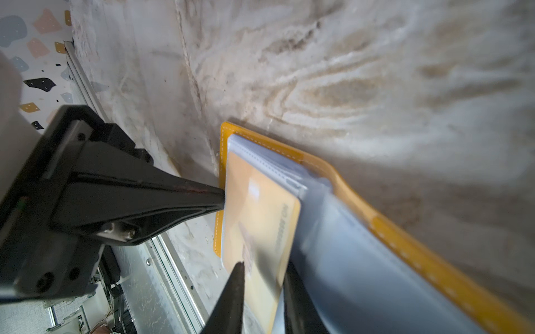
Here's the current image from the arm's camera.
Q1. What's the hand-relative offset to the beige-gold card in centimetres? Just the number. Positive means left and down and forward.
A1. [0, -3, 1]

